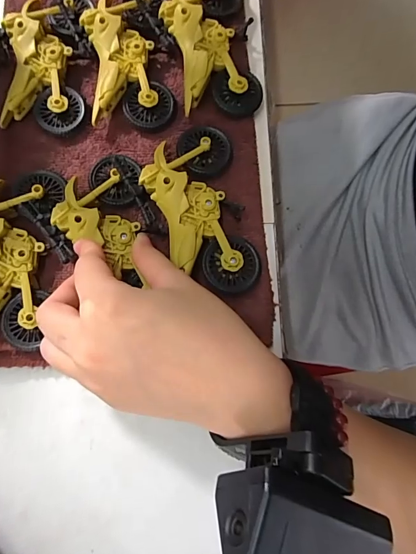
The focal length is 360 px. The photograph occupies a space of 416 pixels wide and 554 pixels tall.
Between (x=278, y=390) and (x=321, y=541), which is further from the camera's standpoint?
(x=278, y=390)

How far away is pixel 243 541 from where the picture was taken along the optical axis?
130 mm

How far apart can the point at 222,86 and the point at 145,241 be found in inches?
5.23

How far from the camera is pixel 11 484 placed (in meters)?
0.216

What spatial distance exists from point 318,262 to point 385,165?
0.122 meters

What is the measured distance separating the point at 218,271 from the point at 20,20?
0.769 ft

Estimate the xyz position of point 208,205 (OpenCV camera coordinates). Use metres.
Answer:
(0.000, -0.047, 0.233)

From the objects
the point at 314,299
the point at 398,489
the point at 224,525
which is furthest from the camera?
the point at 314,299

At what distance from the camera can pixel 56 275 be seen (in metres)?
0.240

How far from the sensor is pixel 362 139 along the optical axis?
40.3cm

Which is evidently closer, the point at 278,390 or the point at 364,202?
the point at 278,390

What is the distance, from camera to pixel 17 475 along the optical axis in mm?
218

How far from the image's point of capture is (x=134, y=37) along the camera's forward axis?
0.849 feet

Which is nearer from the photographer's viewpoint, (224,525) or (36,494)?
(224,525)

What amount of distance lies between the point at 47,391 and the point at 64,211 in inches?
4.59

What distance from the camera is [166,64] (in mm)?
274

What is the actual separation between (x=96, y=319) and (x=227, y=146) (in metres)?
0.158

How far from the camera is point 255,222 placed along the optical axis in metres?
0.248

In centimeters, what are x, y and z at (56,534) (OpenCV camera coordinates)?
(-8.9, 15.0, 21.2)

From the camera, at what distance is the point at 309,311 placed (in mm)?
390

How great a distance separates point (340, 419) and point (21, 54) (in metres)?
0.317

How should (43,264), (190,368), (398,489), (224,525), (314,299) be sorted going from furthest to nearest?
(314,299), (43,264), (398,489), (190,368), (224,525)

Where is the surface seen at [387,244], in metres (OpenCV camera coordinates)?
(0.181, -0.034, 0.369)
